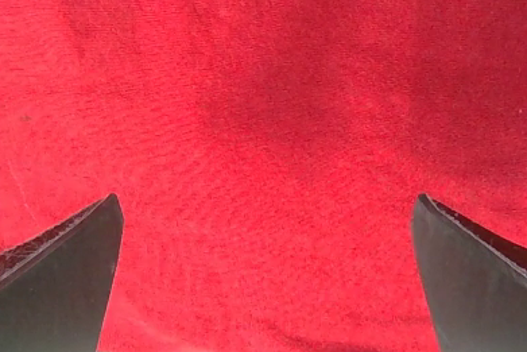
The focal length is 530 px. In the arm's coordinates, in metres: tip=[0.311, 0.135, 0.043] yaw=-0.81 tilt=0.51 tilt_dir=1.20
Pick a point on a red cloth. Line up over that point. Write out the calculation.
Red cloth: at (274, 16)
Spot straight below the gripper: (285, 167)
Gap right in the image ≈ -0.003 m
Gap up in the image ≈ 0.049 m
Image right, in the arm's axes = (cos(yaw), sin(yaw)) = (cos(-0.81), sin(-0.81)) = (0.689, -0.724)
Image up, in the arm's axes = (-sin(yaw), cos(yaw)) = (0.724, 0.689)
Move = gap right × image right + gap up × image up = -0.003 × (0.689, -0.724) + 0.049 × (0.724, 0.689) = (0.033, 0.036) m
Target = tip + move = (0.311, 0.135) + (0.033, 0.036) = (0.344, 0.171) m
Distance to move = √(0.033² + 0.036²) = 0.049 m
Lined up already (within 0.02 m)? 0.049 ≥ 0.02, so no
